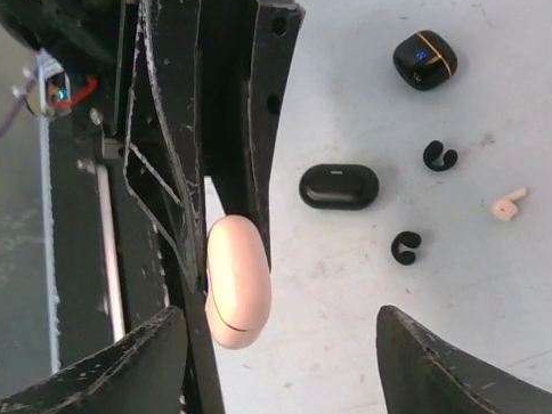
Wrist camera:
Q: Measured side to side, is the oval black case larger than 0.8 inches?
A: Yep.
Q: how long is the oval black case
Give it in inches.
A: 2.6
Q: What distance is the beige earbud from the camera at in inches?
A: 14.4
